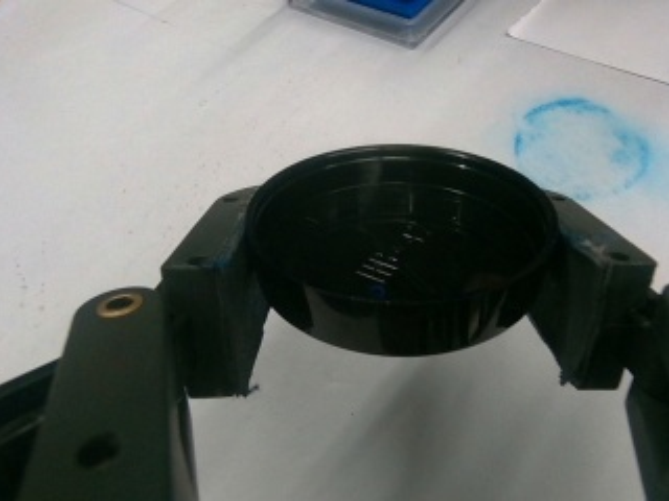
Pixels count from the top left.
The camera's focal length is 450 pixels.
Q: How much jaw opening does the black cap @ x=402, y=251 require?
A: 5.6 cm.
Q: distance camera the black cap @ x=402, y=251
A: 10.2 cm.
